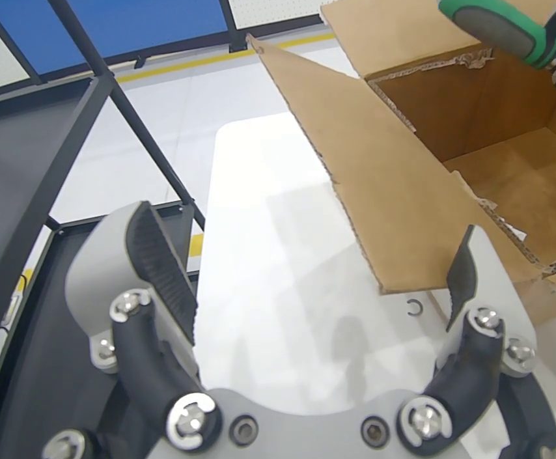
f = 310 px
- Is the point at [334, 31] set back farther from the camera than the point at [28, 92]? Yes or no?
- No
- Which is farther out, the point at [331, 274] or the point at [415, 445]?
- The point at [331, 274]
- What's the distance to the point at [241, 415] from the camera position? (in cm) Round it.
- About 7 centimeters
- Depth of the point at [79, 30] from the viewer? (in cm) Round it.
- About 48 centimeters
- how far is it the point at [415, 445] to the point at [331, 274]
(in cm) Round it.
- About 30 centimeters
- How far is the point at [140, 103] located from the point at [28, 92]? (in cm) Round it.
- About 161 centimeters
